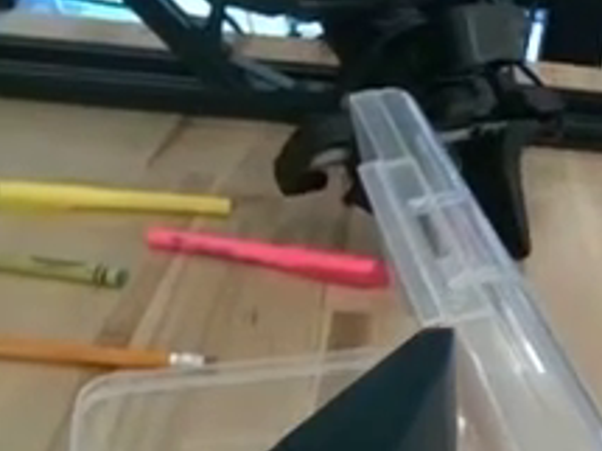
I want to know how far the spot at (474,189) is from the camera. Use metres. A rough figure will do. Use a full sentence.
The spot at (474,189) is at a depth of 0.53 metres.
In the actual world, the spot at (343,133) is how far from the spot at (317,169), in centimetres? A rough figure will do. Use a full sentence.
The vector from the spot at (343,133) to the spot at (317,169) has a length of 2 centimetres.
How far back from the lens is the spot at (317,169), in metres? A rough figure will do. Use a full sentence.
In camera coordinates, the spot at (317,169) has a depth of 0.47 metres.
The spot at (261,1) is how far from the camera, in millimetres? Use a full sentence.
The estimated depth of the spot at (261,1) from the camera is 470 millimetres.
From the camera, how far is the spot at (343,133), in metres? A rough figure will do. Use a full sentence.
The camera is separated from the spot at (343,133) by 0.46 metres.
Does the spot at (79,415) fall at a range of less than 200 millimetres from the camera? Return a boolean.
false
